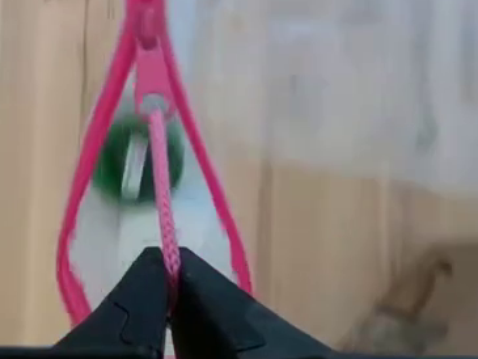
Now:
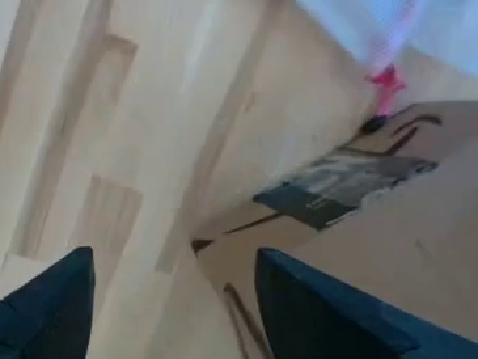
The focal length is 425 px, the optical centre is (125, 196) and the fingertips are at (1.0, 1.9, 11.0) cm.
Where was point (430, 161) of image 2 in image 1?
[442, 325]
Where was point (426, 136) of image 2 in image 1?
[440, 290]
